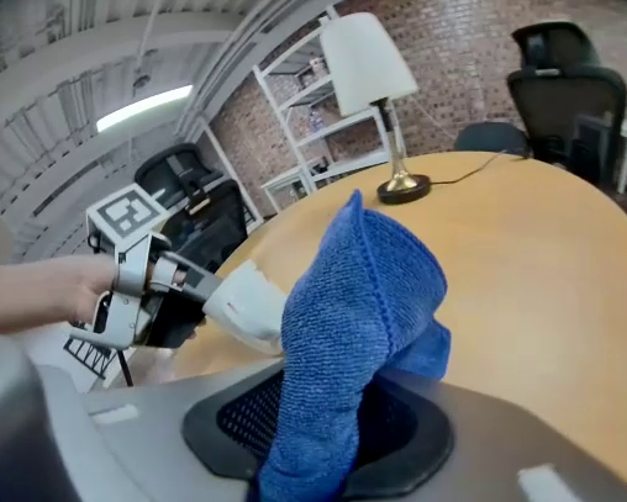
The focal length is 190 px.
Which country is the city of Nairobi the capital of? Nairobi is the capital of Kenya.
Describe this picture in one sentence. A blue cloth is held up close to the camera in front of a table with a lamp, while a hand holding another gripper device reaches in from the left and office chairs and shelves stand behind.
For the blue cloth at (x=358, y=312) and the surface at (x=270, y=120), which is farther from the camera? The surface at (x=270, y=120)
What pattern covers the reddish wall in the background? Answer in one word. Brick
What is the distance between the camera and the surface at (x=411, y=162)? 611 mm
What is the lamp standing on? The lamp is standing on a round-edged wooden-coloured table.
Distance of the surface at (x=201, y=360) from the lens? 258 mm
